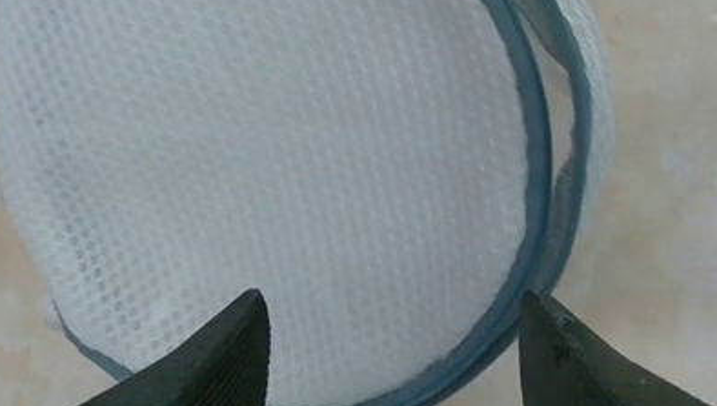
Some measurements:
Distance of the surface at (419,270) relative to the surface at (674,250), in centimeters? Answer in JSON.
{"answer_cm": 10.2}

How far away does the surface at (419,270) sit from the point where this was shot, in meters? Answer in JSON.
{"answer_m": 0.190}

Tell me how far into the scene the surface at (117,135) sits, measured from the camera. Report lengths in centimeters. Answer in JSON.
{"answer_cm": 21.6}

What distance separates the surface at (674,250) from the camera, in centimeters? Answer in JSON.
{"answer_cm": 24.5}

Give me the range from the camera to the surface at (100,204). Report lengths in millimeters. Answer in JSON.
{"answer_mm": 225}

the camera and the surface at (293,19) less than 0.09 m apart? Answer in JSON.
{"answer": false}

